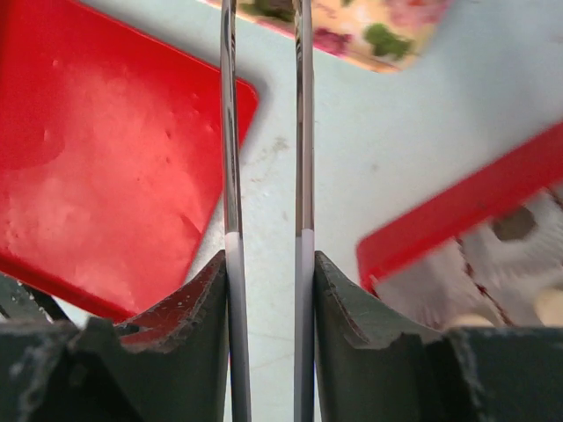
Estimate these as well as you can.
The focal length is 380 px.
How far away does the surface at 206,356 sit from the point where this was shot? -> Roughly 2.9 in.
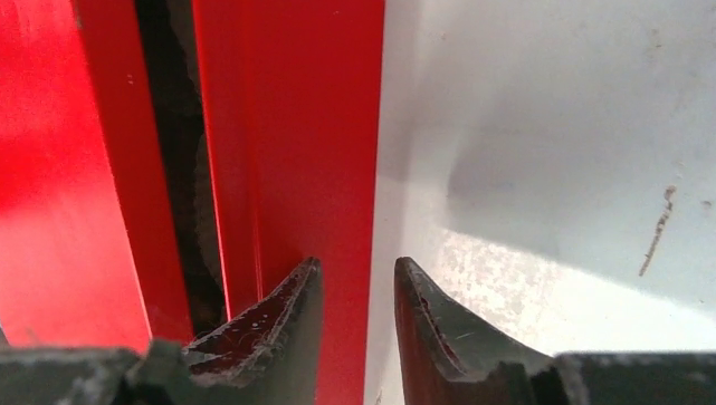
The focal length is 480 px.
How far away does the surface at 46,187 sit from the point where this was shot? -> Roughly 6.2 in.
